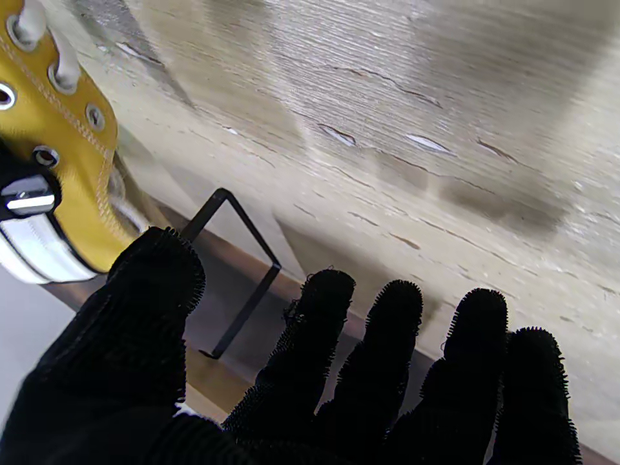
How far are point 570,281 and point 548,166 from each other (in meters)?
0.071

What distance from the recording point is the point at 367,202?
197 mm

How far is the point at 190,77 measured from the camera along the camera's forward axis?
0.195 m

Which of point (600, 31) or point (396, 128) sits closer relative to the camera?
point (600, 31)

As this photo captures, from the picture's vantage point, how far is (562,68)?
82 millimetres

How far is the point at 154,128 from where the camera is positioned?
312mm

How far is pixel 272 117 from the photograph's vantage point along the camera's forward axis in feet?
0.598

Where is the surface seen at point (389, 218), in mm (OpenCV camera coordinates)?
(45, -8, 198)

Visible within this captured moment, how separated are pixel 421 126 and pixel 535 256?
0.079 meters

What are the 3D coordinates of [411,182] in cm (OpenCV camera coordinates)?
(4.6, -2.2, 15.8)

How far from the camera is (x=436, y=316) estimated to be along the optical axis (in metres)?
0.291

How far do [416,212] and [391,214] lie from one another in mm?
19

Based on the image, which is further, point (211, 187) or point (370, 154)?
point (211, 187)

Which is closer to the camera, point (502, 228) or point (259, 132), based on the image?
point (502, 228)

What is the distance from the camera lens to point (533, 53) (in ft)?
0.273

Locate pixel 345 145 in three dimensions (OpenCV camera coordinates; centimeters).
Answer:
(1.7, -4.0, 16.4)

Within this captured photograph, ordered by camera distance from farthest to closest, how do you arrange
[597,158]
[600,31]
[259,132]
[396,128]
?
1. [259,132]
2. [396,128]
3. [597,158]
4. [600,31]

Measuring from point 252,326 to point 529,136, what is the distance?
443 millimetres

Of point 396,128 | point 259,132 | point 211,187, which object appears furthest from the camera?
point 211,187

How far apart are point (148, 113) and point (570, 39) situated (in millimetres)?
285

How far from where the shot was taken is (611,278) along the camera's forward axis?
0.430ft

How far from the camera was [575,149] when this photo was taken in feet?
0.318
